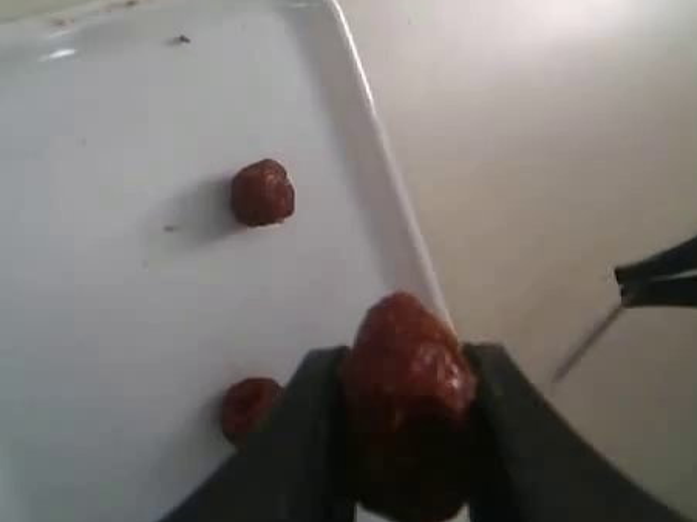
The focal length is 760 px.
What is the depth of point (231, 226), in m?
0.283
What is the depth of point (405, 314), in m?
0.112
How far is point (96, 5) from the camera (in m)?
0.251
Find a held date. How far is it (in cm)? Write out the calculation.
Location: (405, 413)
Edge pixels: (347, 420), (471, 404)
Size in pixels = sqrt((471 - 347)^2 + (420 - 404)^2) = 125 px
Actual size ≈ 1.7 cm
Distance from the camera = focal length * actual size / size in pixels = 760 * 1.7 / 125 = 10.3 cm
